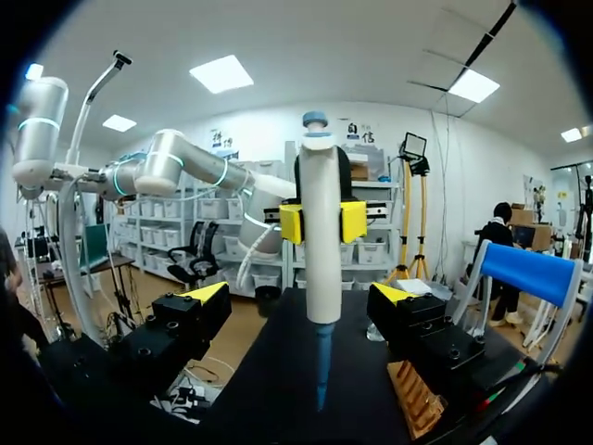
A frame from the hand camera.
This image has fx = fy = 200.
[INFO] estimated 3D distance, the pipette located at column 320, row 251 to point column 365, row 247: 1.86 m
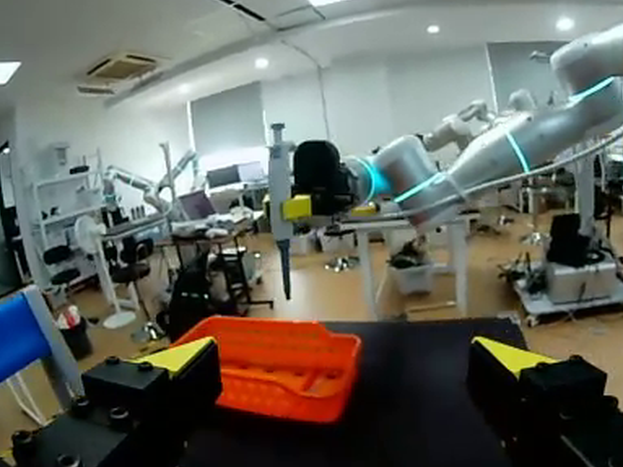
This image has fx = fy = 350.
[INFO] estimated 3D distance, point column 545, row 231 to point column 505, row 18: 2.55 m
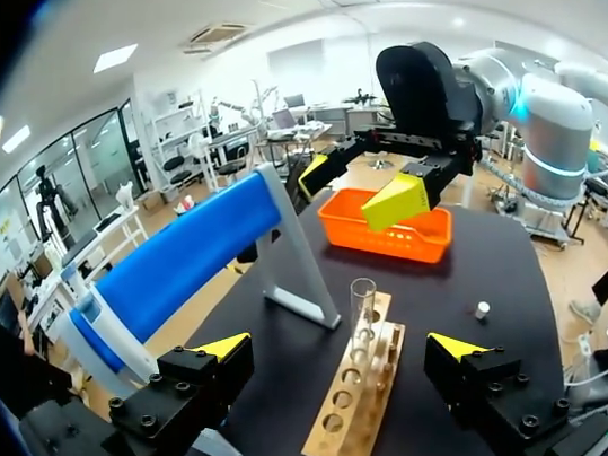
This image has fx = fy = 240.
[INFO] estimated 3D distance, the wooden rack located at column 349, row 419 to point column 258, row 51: 6.75 m
